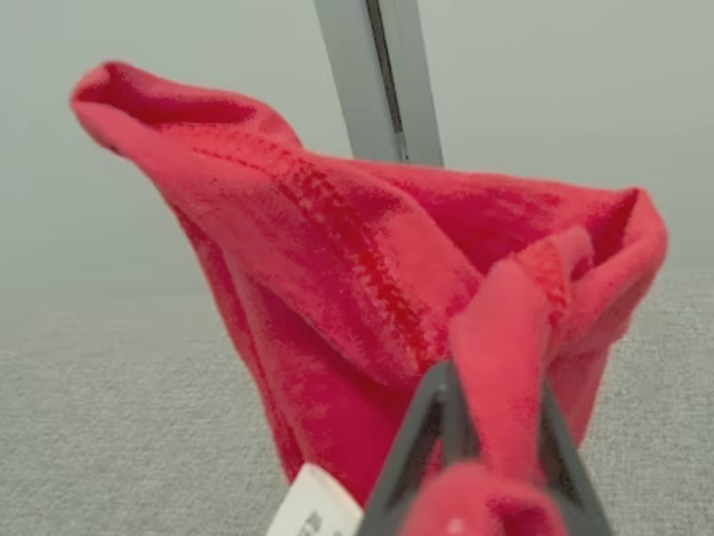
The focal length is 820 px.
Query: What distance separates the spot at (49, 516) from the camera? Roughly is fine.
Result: 307 mm
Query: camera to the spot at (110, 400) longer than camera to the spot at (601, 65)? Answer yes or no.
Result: no
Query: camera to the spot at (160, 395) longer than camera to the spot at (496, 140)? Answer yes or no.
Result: no
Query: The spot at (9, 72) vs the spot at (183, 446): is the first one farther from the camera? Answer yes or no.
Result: yes
